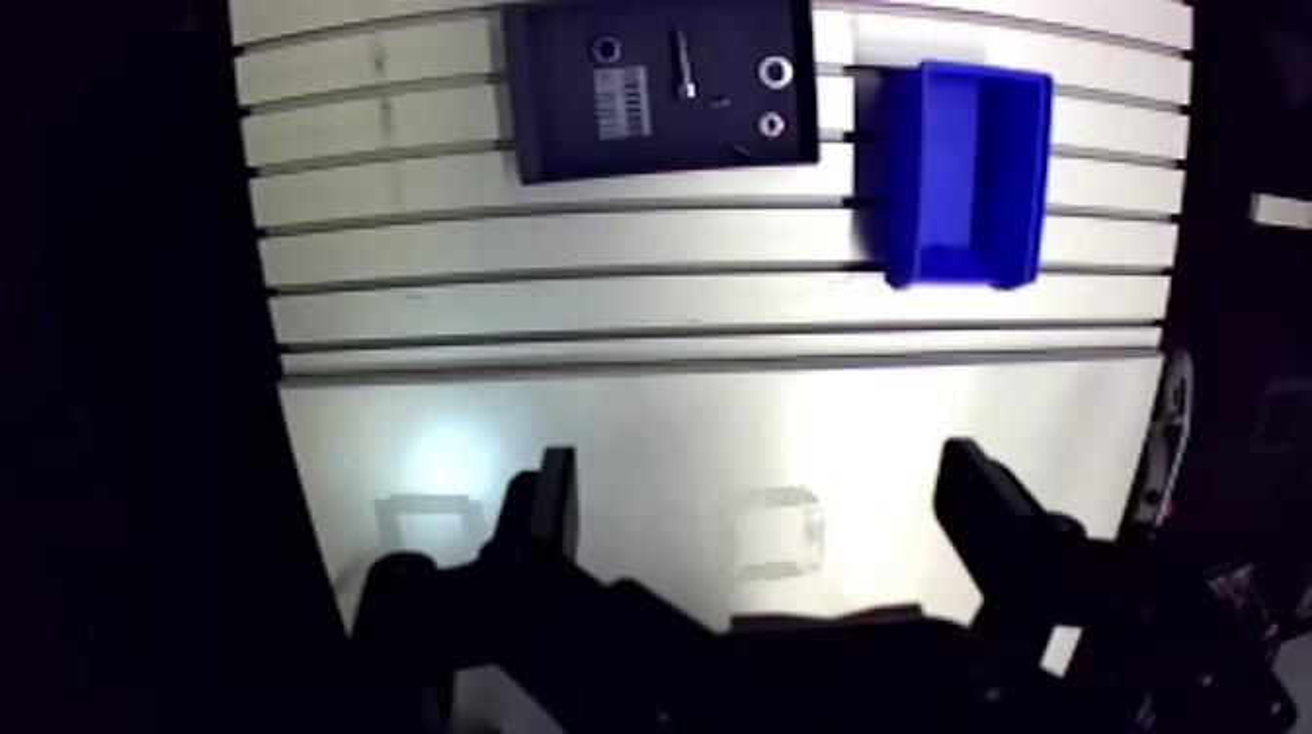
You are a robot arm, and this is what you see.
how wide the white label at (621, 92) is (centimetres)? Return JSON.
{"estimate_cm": 3.8}
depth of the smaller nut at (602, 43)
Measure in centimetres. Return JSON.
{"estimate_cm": 48.0}
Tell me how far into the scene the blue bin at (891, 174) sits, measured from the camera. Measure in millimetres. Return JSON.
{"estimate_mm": 513}
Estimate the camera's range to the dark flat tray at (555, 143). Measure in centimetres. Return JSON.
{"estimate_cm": 51.4}
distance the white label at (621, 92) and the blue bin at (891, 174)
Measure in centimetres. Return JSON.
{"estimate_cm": 20.4}
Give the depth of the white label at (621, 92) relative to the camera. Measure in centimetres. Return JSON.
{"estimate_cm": 50.0}
